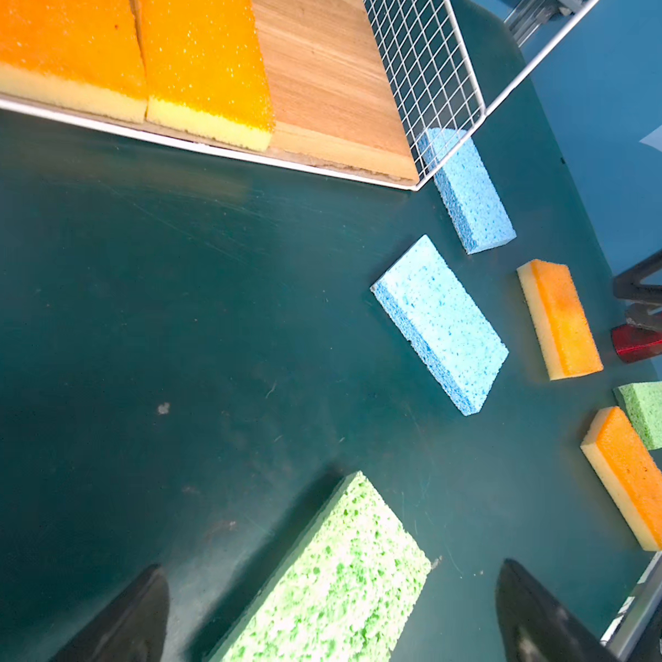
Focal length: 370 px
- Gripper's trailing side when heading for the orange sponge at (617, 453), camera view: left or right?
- Left.
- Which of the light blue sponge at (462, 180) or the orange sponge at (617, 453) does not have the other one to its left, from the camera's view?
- The light blue sponge.
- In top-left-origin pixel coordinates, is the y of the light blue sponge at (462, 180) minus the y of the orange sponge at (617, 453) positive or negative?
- Negative.
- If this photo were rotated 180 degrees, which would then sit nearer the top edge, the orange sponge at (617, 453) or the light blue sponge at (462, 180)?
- The orange sponge.
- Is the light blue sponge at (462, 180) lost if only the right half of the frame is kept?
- No.
